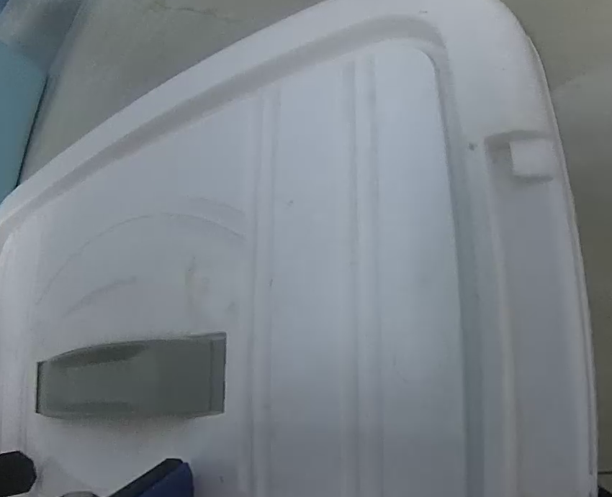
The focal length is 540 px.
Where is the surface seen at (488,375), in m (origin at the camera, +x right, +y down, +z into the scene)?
(0.036, 0.025, 0.100)

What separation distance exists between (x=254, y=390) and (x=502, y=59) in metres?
0.10

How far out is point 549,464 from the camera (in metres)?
0.09

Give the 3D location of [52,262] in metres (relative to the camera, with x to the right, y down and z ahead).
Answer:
(-0.113, 0.002, 0.221)

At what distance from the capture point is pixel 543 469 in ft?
0.29

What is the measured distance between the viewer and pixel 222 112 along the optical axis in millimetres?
177

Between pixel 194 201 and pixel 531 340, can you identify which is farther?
pixel 194 201

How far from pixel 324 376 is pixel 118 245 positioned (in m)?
0.10

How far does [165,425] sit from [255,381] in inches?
1.53

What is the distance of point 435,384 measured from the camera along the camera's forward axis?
0.11m

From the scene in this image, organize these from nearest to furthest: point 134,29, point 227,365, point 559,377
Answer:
point 559,377 < point 227,365 < point 134,29

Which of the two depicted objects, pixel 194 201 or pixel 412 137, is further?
pixel 194 201

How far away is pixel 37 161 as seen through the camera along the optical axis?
1.106 ft

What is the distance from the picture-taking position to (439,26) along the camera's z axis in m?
0.13

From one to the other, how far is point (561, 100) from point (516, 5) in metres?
0.04

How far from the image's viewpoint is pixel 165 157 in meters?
0.19

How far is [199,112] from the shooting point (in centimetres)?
18.3

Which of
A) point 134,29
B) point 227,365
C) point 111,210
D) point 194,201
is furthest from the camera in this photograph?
point 134,29

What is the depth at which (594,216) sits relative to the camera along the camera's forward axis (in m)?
0.12

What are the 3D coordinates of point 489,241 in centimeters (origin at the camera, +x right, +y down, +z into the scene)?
(3.7, -0.2, 10.6)

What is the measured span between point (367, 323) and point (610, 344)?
57mm

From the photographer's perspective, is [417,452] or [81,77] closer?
[417,452]

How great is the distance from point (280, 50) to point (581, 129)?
0.308 ft
